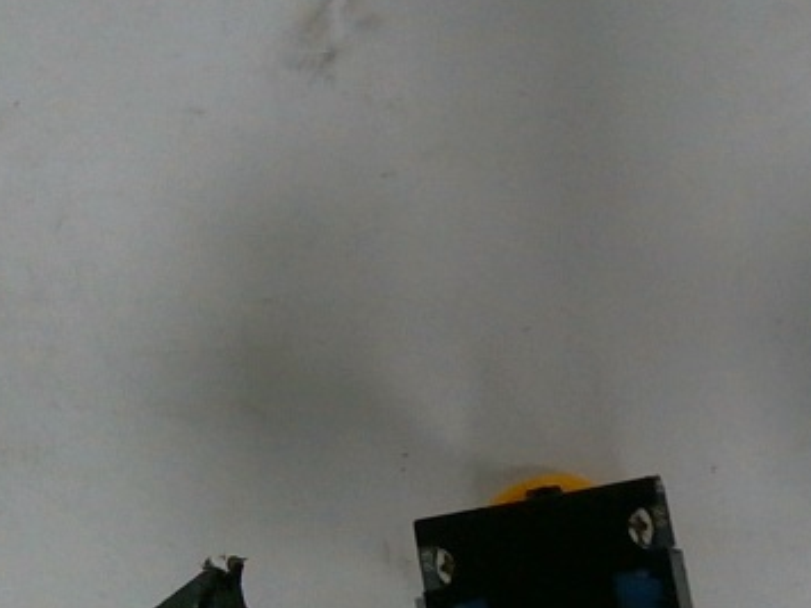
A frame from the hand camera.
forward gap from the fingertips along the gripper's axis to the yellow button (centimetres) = 1.0
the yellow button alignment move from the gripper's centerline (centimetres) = 0.4 to the left; 1.5 down
